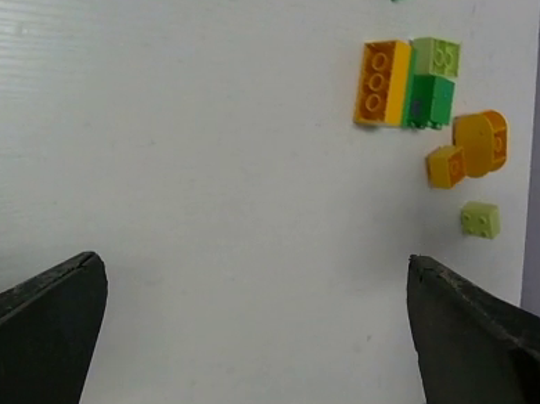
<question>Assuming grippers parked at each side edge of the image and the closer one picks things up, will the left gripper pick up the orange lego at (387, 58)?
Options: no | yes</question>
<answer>no</answer>
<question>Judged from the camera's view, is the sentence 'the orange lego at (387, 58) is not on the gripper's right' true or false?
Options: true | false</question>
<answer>false</answer>
